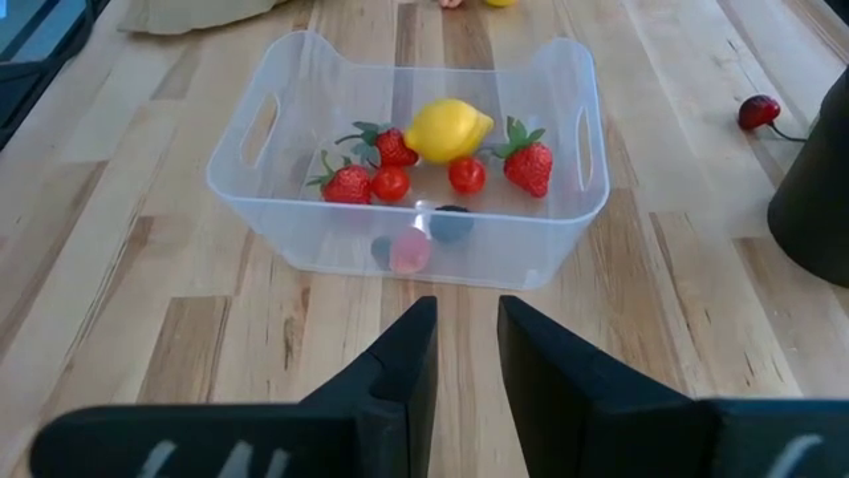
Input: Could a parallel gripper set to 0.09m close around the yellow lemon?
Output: Yep
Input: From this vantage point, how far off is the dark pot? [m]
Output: 0.243m
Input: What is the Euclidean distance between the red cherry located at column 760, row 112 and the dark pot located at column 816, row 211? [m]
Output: 0.109m
